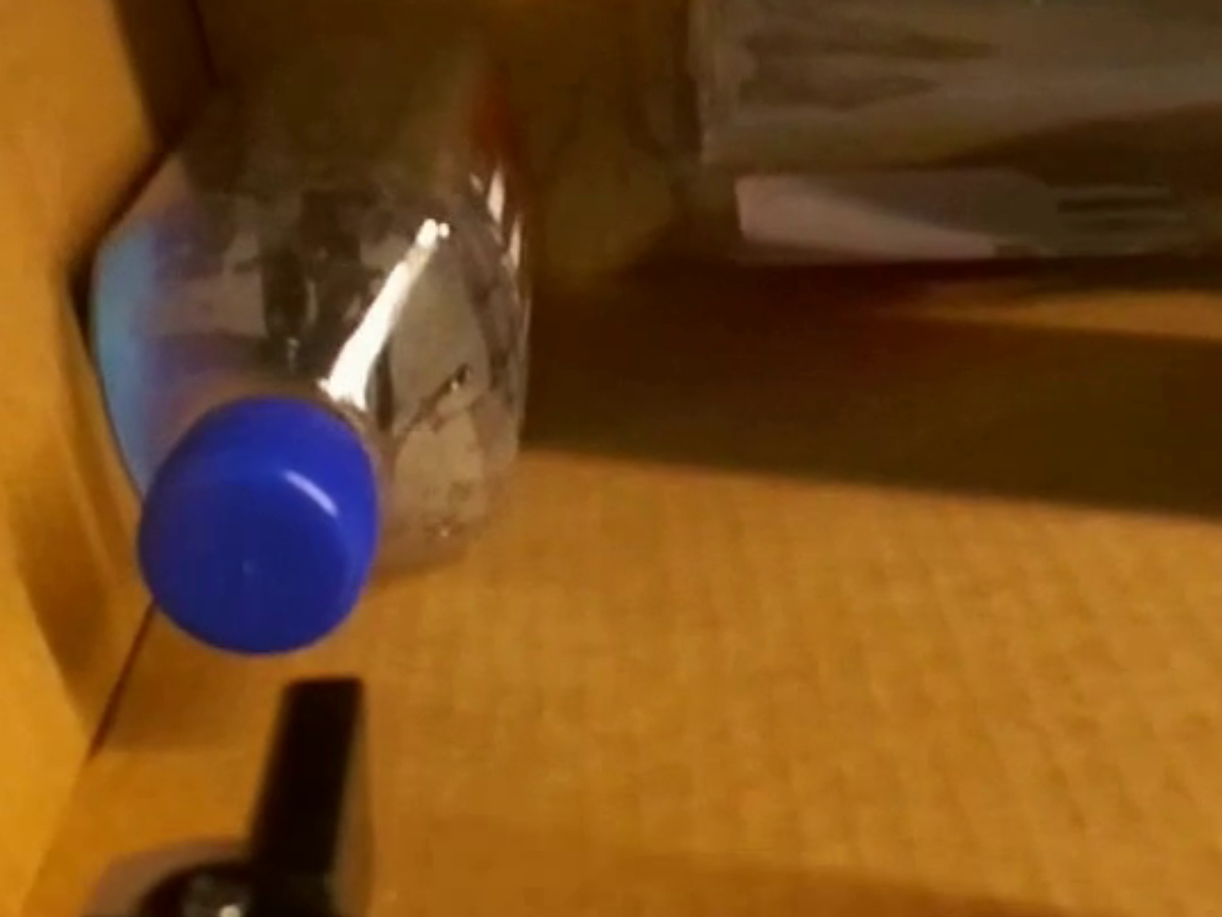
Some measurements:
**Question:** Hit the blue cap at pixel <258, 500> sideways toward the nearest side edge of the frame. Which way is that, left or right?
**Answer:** left

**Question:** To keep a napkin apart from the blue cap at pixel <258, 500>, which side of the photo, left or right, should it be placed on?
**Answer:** right

